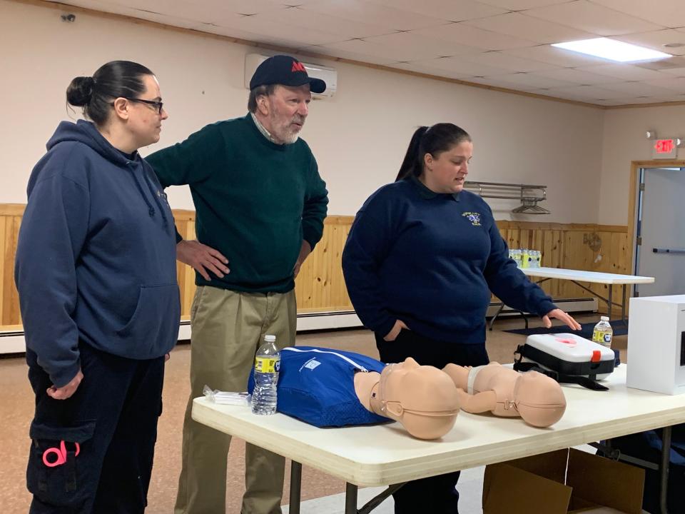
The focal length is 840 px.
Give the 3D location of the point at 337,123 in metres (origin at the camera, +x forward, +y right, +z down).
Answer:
(7.95, -0.05, -1.27)

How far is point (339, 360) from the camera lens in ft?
6.69

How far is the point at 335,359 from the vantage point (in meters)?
2.04

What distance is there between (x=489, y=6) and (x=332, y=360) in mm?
4297

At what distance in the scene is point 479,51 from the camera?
732 centimetres

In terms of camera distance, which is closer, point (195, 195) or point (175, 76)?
point (195, 195)

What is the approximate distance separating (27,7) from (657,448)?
5205 millimetres

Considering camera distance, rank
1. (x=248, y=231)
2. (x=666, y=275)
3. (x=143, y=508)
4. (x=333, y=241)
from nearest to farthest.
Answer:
(x=143, y=508)
(x=248, y=231)
(x=333, y=241)
(x=666, y=275)

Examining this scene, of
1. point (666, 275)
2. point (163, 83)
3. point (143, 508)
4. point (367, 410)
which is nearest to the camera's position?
point (367, 410)

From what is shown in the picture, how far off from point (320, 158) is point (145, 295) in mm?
5822

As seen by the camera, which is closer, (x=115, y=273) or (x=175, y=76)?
(x=115, y=273)

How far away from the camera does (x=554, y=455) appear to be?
8.82ft

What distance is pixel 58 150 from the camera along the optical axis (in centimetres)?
206

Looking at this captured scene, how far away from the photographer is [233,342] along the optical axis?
2.81 m

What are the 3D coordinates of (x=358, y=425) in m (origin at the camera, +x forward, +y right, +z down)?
(1.94, 0.04, 0.39)

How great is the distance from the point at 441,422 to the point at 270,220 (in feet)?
3.91

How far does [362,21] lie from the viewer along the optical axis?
6.30 metres

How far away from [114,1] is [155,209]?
419 cm

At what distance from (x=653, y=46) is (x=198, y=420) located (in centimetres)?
599

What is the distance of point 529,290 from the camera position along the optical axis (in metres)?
3.02

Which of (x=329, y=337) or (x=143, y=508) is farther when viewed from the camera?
(x=329, y=337)

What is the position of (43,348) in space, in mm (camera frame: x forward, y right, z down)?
(1953, -698, 213)

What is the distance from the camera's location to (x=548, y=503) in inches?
92.4
